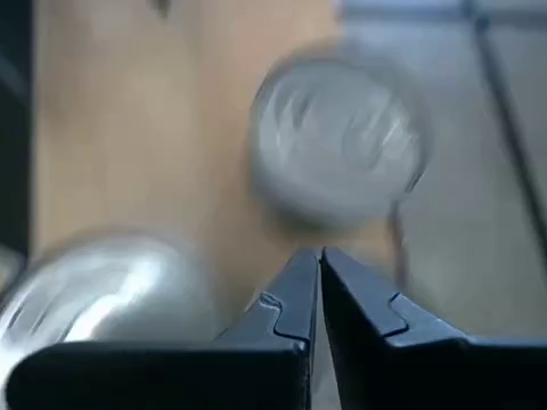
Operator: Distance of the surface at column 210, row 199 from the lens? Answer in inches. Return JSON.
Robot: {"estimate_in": 8.3}
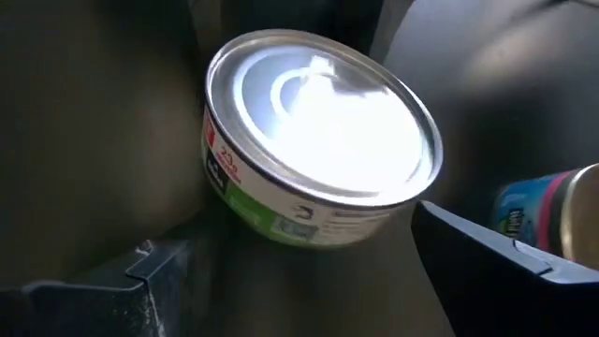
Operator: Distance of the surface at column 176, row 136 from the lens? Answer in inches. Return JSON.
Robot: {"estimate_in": 5.4}
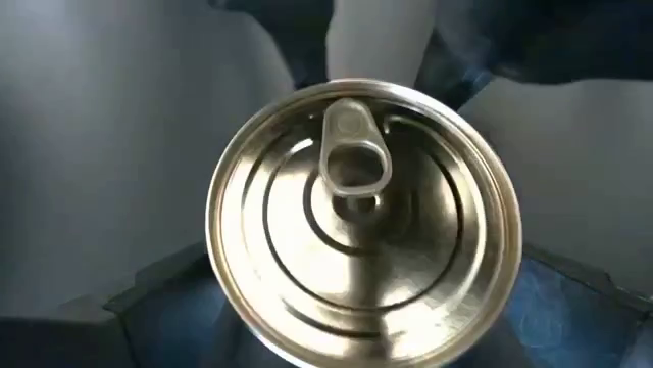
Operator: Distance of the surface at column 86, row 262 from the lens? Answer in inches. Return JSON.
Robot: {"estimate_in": 5.1}
